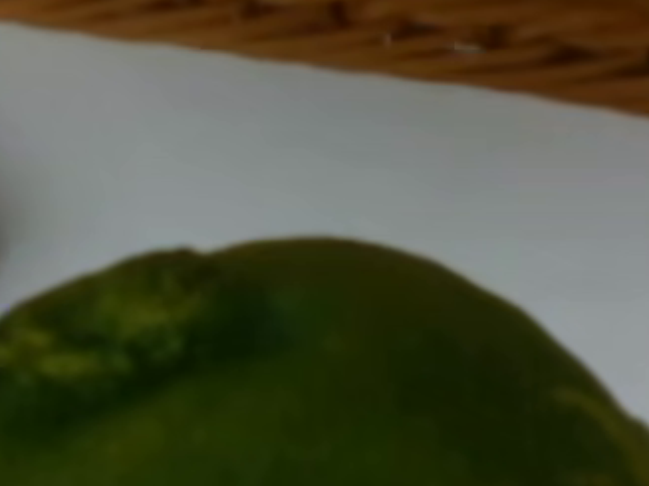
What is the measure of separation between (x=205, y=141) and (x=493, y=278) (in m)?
0.070

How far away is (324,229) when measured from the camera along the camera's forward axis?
264mm

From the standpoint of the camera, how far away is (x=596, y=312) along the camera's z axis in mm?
268

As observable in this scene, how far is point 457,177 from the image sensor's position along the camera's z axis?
263 millimetres

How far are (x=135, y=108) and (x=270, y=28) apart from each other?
0.229 feet

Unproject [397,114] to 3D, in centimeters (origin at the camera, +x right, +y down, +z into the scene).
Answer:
(1.6, -2.8, 26.0)

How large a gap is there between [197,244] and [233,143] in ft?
0.079

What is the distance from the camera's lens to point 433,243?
26.5 centimetres

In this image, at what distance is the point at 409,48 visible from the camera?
19.8cm

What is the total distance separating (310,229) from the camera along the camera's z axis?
26.4 centimetres

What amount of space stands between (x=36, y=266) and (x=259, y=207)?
5.2 cm

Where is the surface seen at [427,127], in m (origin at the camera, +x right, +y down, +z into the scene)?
(0.022, -0.025, 0.261)

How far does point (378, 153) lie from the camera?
0.857 feet

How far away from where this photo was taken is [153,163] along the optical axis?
26.1 cm

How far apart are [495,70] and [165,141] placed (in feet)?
0.289

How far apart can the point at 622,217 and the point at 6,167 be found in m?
0.135

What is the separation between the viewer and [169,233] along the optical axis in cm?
26.3

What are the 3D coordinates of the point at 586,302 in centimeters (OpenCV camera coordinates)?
(5.7, 1.3, 26.8)
